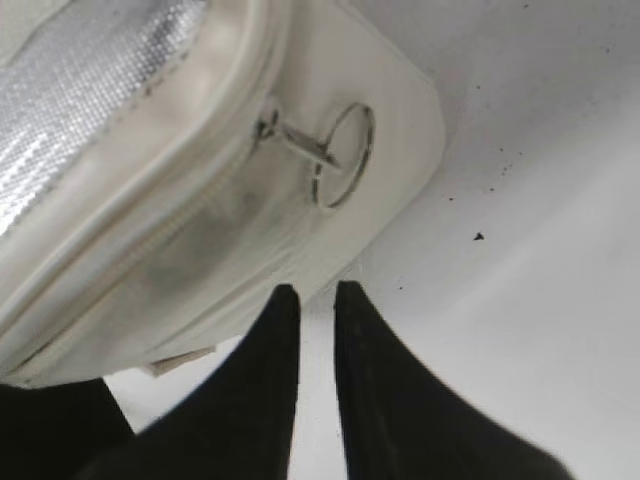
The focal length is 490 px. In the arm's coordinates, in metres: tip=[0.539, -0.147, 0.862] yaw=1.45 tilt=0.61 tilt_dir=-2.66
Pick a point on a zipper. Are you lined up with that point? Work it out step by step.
Zipper: pixel (341, 154)
Going straight down, the gripper lands at: (390, 295)
Offset right in the picture ≈ 0.005 m, after correcting for the viewing angle (in raw pixels, the point is left of the landing spot)
Offset up in the picture ≈ 0.043 m
Picture right, in the arm's axes = (cos(yaw), sin(yaw)) = (cos(1.45), sin(1.45)) = (0.121, 0.993)
Picture up, in the arm's axes = (-sin(yaw), cos(yaw)) = (-0.993, 0.121)
Move = offset right × picture right + offset up × picture up = 0.005 × (0.121, 0.993) + 0.043 × (-0.993, 0.121) = (-0.042, 0.010) m
New position = tip + move = (0.539, -0.147) + (-0.042, 0.010) = (0.497, -0.137) m
Distance to move = √((-0.042)² + 0.010²) = 0.043 m
Lined up (within 0.02 m)? 0.043 ≥ 0.02, so no
